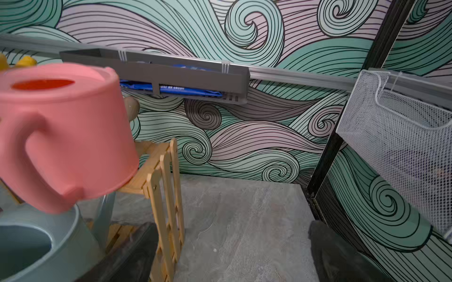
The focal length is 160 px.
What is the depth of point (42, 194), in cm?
13.3
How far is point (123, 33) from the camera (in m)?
0.43
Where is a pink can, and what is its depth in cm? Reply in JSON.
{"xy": [74, 137], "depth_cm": 14.1}
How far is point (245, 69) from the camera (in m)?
0.41
